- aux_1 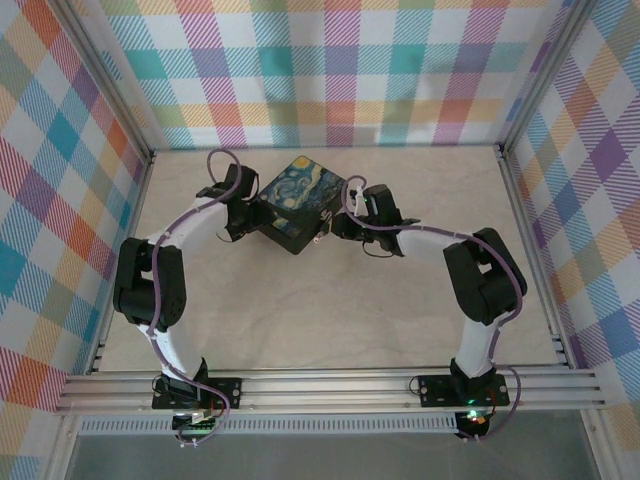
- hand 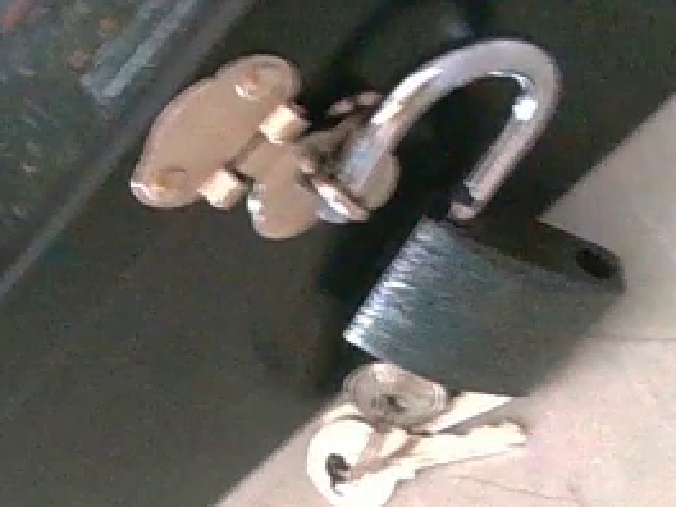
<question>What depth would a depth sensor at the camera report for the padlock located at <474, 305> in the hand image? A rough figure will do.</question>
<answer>around 141 mm</answer>
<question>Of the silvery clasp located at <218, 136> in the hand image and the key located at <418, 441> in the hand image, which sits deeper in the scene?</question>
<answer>the key</answer>
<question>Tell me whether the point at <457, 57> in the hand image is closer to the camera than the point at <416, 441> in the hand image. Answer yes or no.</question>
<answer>yes</answer>
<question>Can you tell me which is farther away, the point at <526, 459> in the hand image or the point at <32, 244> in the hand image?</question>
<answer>the point at <526, 459> in the hand image</answer>
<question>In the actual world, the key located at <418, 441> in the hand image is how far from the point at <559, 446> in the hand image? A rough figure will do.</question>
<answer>around 25 mm</answer>
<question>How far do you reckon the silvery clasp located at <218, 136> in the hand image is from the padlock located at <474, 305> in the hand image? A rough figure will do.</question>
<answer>around 48 mm</answer>
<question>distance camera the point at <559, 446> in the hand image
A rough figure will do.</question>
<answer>around 162 mm</answer>
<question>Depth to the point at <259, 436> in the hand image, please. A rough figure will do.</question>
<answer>around 177 mm</answer>
